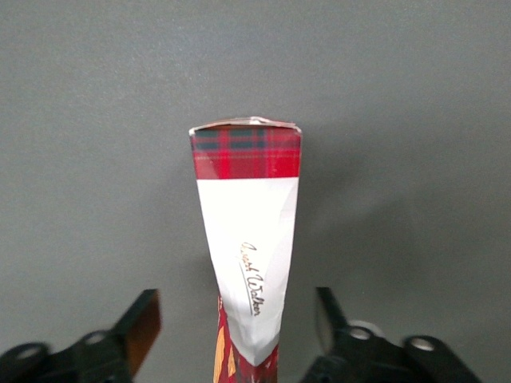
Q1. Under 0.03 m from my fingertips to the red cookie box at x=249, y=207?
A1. no

